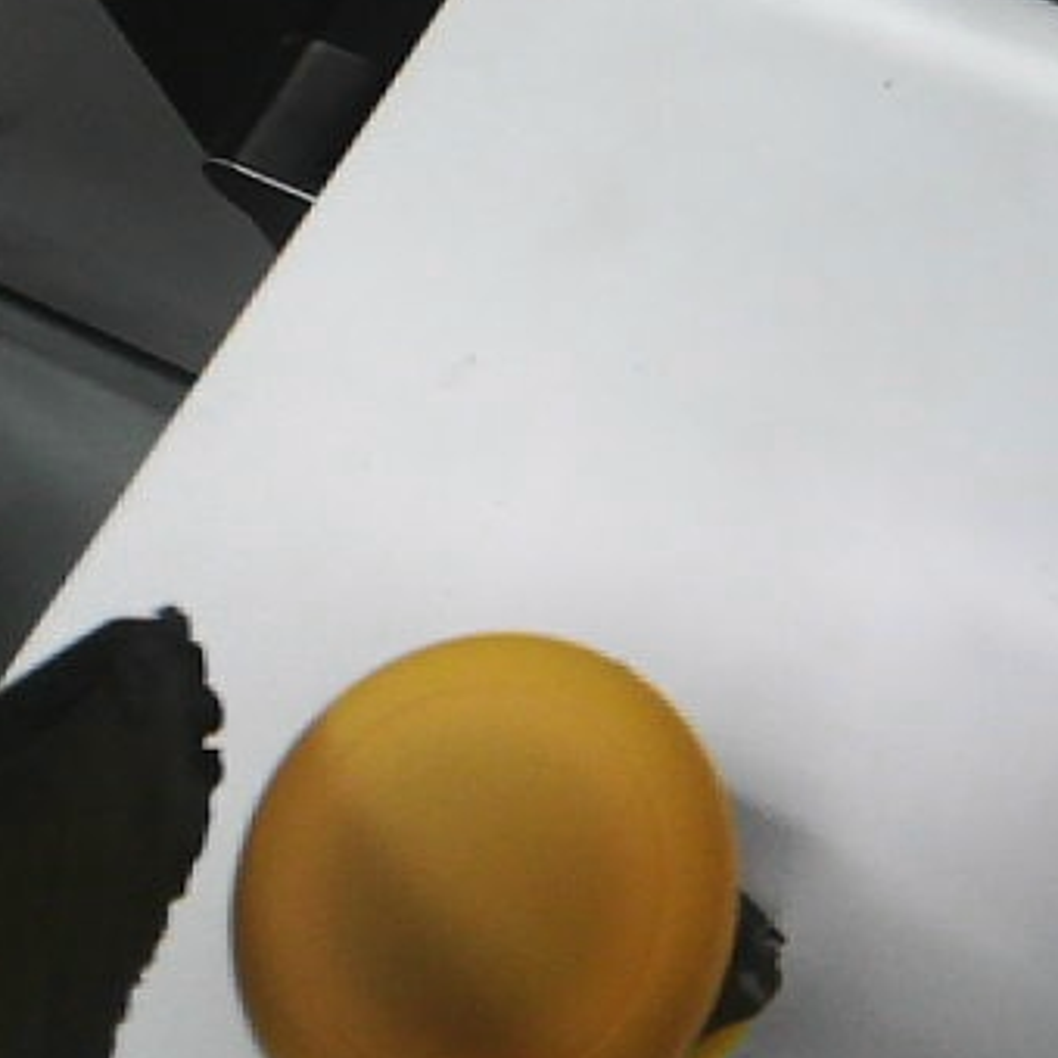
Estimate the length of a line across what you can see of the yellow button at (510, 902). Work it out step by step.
Real size ≈ 3.7 cm
Edges: (238, 902), (735, 902)
Size in the image = 735 - 238 = 497 px
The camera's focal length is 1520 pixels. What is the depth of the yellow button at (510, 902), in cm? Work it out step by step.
Depth = focal length · real size / size in the image = 1520 · 3.7 / 497 = 11.3 cm
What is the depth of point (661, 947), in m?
0.111
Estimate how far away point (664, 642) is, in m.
0.196
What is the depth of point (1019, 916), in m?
0.181
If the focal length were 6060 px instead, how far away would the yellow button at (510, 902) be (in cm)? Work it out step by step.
Depth = focal length · real size / size in the image = 6060 · 3.7 / 497 = 45.1 cm
